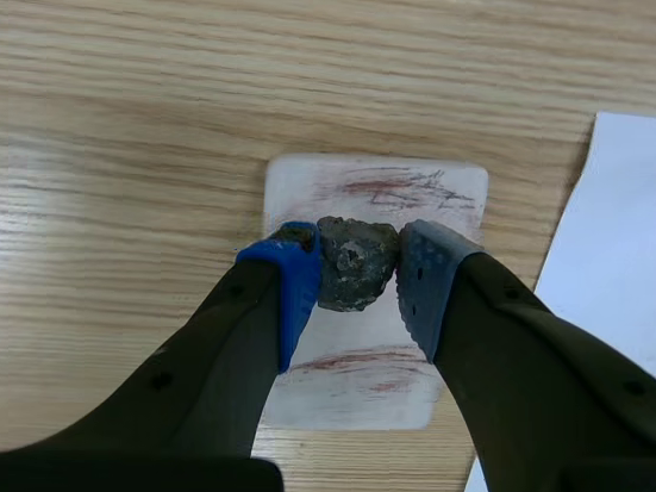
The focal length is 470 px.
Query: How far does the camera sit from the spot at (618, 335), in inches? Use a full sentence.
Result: Along the camera's viewing axis, the spot at (618, 335) is 7.0 inches out.
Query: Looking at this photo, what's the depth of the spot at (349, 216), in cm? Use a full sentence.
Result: The z-distance from the camera to the spot at (349, 216) is 13.5 centimetres.
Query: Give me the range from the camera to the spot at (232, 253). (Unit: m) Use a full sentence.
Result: The spot at (232, 253) sits 0.152 metres from the camera.
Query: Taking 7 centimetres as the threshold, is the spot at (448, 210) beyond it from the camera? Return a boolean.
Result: true
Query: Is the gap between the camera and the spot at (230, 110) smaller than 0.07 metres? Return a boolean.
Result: false
